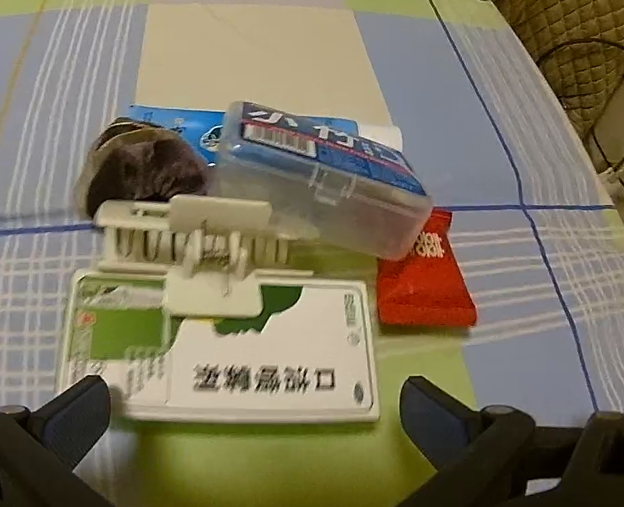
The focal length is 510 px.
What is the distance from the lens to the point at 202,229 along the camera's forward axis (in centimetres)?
17.2

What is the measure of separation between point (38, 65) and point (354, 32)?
209 mm

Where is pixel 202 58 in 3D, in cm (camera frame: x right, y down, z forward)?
(-6.3, -11.7, 28.3)

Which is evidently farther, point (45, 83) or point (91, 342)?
point (45, 83)

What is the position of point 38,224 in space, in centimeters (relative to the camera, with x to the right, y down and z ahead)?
(-12.6, -1.4, 21.0)

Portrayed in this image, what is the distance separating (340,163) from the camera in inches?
7.31

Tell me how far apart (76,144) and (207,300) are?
0.410 feet

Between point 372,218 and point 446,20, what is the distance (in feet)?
0.861

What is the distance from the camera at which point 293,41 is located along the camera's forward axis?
12.15 inches

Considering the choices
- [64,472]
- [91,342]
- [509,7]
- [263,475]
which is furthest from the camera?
[509,7]

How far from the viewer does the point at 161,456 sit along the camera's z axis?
176 mm

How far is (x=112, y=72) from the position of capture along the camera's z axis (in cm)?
26.3

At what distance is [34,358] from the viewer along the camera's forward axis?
0.181 m

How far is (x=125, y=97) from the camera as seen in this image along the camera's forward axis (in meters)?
0.256

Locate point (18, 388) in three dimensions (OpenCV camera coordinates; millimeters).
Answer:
(-117, 55, 173)

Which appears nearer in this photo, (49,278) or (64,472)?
(64,472)

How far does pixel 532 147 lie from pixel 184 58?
231 mm

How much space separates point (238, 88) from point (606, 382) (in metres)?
0.265

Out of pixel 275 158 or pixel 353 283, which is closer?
pixel 275 158

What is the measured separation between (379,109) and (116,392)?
21.9cm

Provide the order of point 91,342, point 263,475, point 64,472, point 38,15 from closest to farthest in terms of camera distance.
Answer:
point 64,472 → point 91,342 → point 263,475 → point 38,15

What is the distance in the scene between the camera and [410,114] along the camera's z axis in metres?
0.298

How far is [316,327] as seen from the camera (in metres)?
0.185
